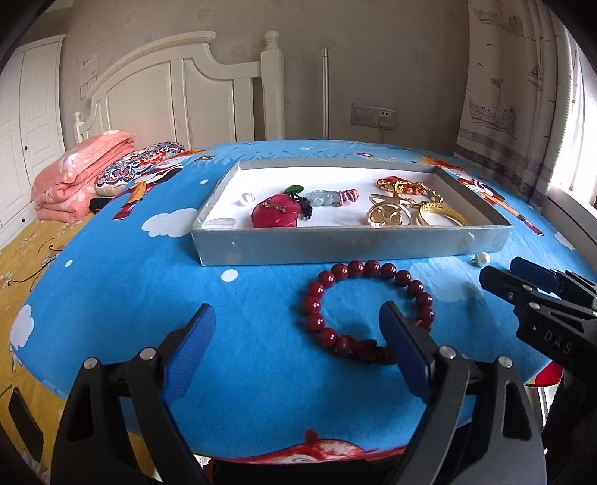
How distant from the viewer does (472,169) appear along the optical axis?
0.457m

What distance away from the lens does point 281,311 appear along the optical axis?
136 millimetres

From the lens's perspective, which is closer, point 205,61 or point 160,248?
point 160,248

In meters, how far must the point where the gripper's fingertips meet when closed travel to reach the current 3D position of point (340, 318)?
0.027

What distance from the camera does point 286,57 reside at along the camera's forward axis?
2.221ft

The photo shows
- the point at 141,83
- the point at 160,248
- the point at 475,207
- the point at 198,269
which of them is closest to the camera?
the point at 198,269

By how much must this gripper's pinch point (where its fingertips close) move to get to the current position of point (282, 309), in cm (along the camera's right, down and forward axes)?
(-0.9, 0.4, 0.7)

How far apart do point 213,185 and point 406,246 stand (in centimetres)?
26.5

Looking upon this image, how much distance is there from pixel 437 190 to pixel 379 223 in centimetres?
16.3

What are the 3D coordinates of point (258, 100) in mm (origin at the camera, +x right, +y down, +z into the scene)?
(-154, -572, 772)

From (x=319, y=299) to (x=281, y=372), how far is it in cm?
5.2

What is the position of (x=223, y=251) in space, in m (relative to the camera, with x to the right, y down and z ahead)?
(-0.053, 0.004, 0.158)

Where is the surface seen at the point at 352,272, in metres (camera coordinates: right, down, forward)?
(0.038, 0.019, 0.156)

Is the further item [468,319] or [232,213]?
[232,213]

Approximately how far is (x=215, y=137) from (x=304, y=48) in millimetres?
532

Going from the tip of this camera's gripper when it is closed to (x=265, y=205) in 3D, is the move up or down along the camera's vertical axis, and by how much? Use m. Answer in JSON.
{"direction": "up", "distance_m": 0.069}

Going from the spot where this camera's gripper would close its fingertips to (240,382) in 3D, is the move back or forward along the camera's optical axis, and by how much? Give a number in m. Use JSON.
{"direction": "back", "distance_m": 0.032}

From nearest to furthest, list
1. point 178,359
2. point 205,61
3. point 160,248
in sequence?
point 178,359, point 160,248, point 205,61

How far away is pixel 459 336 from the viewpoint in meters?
0.110

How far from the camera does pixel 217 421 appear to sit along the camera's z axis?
8.0 cm

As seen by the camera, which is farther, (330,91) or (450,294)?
(330,91)

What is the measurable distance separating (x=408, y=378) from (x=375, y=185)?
0.845ft

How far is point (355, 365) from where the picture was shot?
10.5 cm

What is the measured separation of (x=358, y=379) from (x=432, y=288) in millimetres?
90

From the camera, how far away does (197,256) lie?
0.179 metres

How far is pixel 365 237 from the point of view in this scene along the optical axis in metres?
0.155

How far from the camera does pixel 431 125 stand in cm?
72.1
